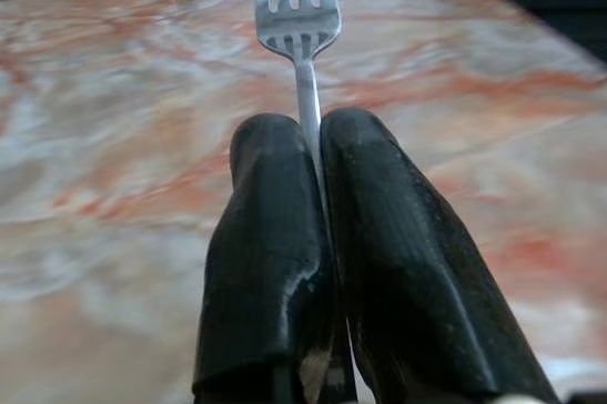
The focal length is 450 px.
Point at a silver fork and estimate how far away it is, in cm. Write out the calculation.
Pixel: (296, 28)
Endpoints: (265, 45), (334, 38)
Size in the image = √((334 - 265)² + (45 - 38)²) = 69 px
True size ≈ 2.0 cm
Depth = focal length × true size / size in the image = 450 × 2.0 / 69 = 13.0 cm
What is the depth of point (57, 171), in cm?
32.8
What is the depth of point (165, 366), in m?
0.192
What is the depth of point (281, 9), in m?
0.130
